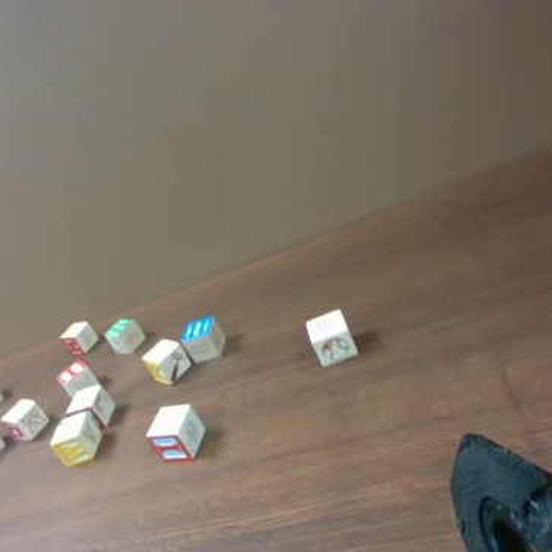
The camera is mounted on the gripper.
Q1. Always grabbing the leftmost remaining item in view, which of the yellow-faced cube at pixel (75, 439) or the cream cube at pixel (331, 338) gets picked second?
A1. the cream cube

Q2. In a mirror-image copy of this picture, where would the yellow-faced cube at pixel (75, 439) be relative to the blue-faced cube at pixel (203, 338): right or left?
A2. right

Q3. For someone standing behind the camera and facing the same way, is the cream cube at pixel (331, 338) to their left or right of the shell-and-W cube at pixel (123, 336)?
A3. right

